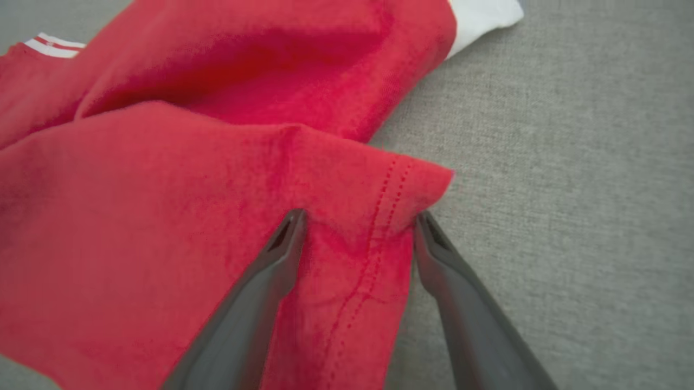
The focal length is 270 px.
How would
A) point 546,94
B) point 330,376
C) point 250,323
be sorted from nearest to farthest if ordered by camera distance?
point 250,323 → point 330,376 → point 546,94

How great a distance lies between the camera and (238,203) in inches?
4.05

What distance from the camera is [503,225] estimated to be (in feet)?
0.312

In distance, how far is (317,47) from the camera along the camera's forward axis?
0.101 meters

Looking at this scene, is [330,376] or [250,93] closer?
[330,376]

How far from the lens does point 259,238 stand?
10.2cm

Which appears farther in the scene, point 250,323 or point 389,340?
point 389,340

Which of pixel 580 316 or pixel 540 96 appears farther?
pixel 540 96

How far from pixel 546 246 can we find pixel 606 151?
0.046 metres

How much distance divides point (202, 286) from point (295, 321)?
39mm

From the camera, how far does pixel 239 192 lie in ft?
0.336

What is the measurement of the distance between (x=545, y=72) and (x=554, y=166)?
0.047 metres

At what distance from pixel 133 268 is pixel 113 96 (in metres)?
0.071

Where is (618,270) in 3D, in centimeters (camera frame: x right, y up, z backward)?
(9.1, -2.6, -8.4)

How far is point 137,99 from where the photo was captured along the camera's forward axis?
0.356 feet

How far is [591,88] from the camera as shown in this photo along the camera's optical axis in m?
0.109

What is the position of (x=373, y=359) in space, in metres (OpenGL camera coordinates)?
(0.009, -0.054, -0.086)

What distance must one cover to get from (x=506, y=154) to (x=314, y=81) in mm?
82

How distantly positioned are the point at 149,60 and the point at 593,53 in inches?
7.38

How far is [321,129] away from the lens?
0.348 ft

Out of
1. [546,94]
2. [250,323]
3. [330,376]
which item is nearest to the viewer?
[250,323]

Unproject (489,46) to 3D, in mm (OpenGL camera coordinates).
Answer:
(68, 70, -125)

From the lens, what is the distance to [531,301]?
0.086m
